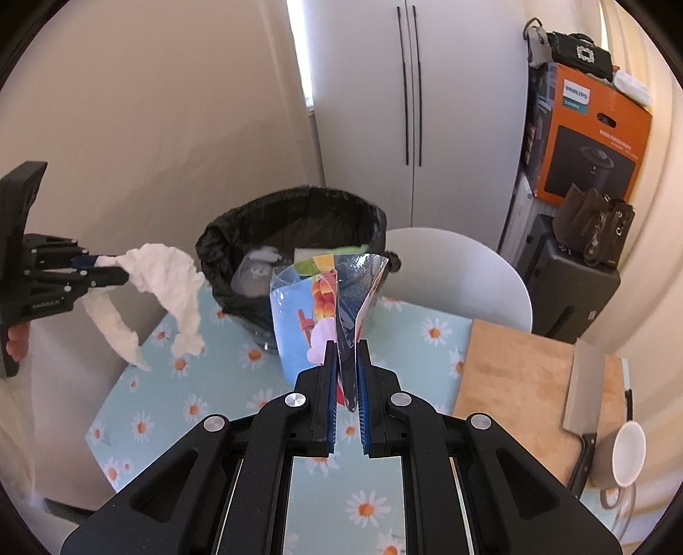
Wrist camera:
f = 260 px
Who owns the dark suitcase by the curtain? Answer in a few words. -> Can't tell from the photo.
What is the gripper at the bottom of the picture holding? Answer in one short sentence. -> It is holding a colorful, shiny plastic wrapper.
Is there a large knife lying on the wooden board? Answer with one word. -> Yes
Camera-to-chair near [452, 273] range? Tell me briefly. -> Looks like 0.48 m.
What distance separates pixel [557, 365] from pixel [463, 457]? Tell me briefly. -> It comes to 0.40 m.
